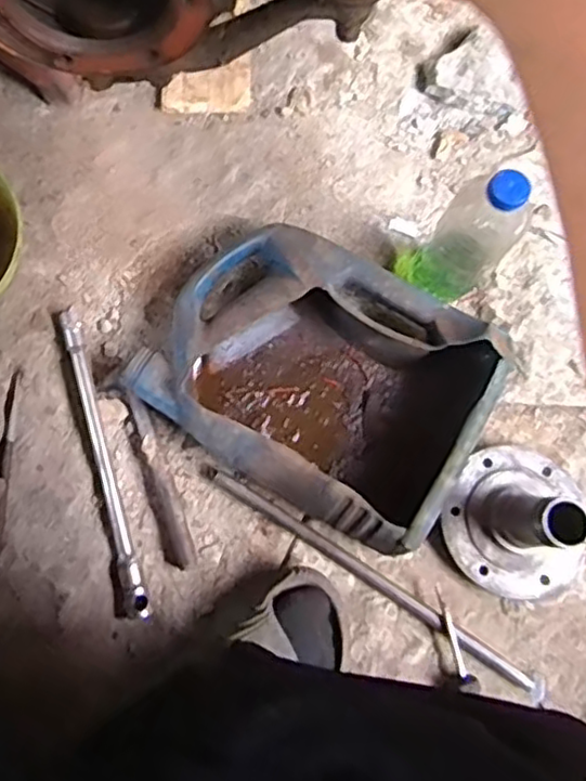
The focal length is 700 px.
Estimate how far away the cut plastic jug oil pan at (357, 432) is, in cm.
70.2
